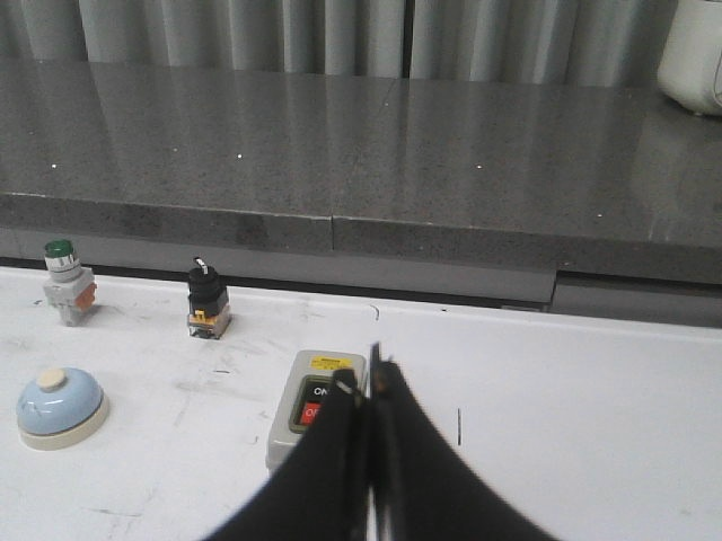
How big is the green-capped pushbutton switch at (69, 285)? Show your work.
True span ≈ 6.9 cm
Edge pixels: (45, 251), (87, 310)
Span in pixels = √((87 − 45)² + (310 − 251)²) = 72 px
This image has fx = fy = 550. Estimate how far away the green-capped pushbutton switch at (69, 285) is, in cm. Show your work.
Distance = focal length × true span / span in pixels = 550 × 6.9 / 72 = 52.7 cm
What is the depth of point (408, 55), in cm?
108.4
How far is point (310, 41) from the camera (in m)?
1.105
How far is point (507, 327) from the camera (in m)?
0.550
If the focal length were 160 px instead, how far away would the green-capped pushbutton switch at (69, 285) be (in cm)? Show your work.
Distance = focal length × true span / span in pixels = 160 × 6.9 / 72 = 15.3 cm
